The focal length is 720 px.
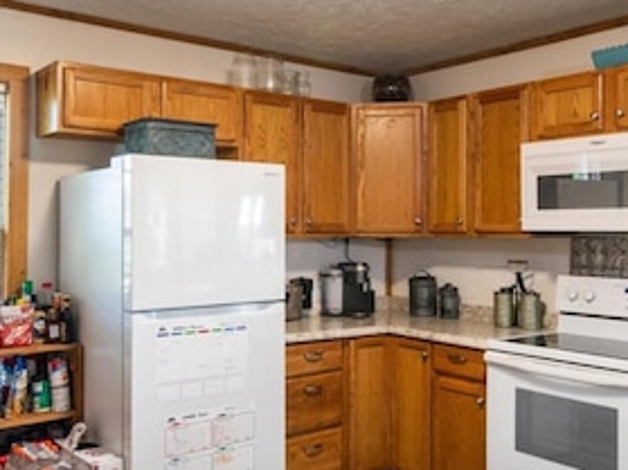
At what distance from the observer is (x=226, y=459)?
2987 mm

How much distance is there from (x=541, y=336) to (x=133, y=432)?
1928mm

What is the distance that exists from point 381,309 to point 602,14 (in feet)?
6.74

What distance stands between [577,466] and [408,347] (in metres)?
1.10

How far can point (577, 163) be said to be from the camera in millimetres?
3284

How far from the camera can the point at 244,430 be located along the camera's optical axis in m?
3.05

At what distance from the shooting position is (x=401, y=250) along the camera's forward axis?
4650mm

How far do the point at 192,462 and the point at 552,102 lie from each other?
230 centimetres

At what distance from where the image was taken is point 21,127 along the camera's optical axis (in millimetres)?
3260

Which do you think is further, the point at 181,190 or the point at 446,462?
the point at 446,462

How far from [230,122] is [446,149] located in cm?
121

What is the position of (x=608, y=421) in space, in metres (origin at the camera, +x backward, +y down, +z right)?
(-2.79, 0.72, 1.13)

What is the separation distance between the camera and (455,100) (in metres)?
3.95

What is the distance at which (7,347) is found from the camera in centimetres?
290

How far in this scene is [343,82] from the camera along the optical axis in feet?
15.1

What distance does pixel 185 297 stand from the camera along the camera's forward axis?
2890mm

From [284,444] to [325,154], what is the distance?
1625 millimetres

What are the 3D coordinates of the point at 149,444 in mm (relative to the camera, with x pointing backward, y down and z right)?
(-2780, 815, -641)

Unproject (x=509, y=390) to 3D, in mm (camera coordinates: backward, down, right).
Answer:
(-3162, 679, 850)

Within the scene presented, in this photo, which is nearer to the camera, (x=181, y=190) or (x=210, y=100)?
(x=181, y=190)

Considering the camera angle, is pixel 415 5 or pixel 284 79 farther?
pixel 284 79
